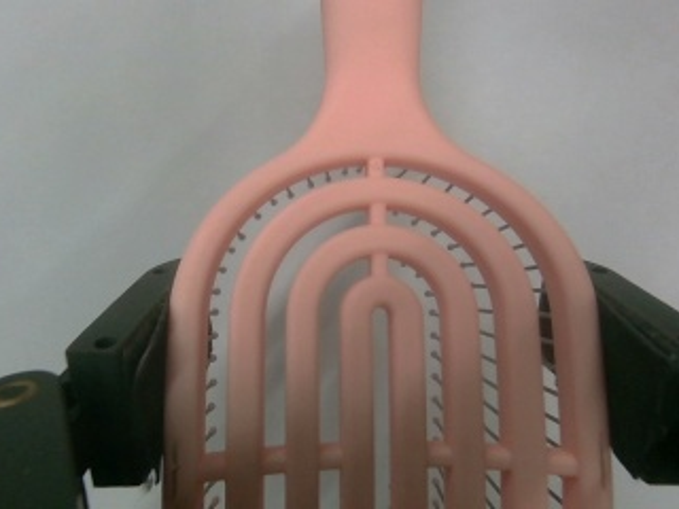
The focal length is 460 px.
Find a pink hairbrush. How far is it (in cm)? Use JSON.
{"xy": [374, 170], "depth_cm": 7.7}
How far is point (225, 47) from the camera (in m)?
0.17
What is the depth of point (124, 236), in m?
0.16
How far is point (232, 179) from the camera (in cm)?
16.2
